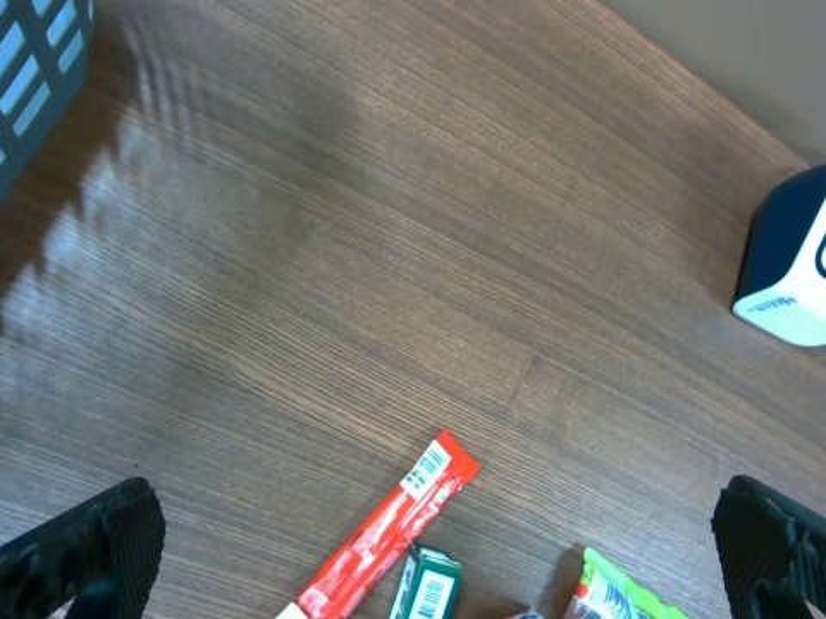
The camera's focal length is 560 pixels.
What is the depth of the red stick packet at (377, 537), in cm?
30.9
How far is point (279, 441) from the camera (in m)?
0.310
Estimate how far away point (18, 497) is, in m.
0.267
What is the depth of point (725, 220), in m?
0.447
